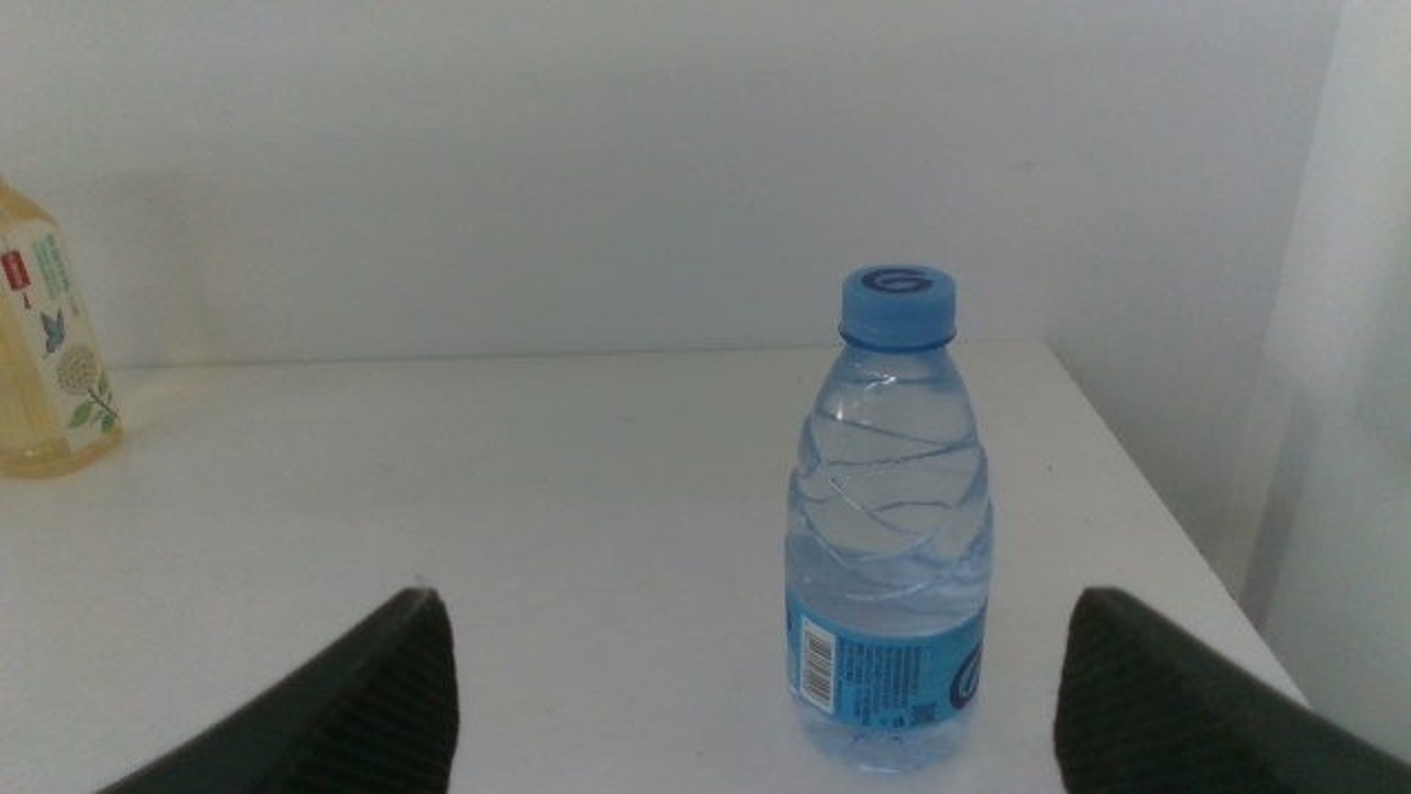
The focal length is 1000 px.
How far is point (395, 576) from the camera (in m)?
0.437
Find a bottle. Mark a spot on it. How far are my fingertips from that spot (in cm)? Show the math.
Where the fingertips would meet: at (761, 661), depth ≈ 11.9 cm
Bottle: at (889, 541), depth ≈ 28.1 cm
Forward = object depth - fingertip depth = 28.1 - 11.9 = 16.2 cm
Right of the fingertips ≈ 4.5 cm
Down from the fingertips ≈ 0.9 cm
Distance = sqrt(forward^2 + right^2 + down^2) = sqrt(16.2^2 + 4.5^2 + 0.9^2) = 16.8 cm
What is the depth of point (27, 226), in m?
0.495
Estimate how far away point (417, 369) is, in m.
0.636
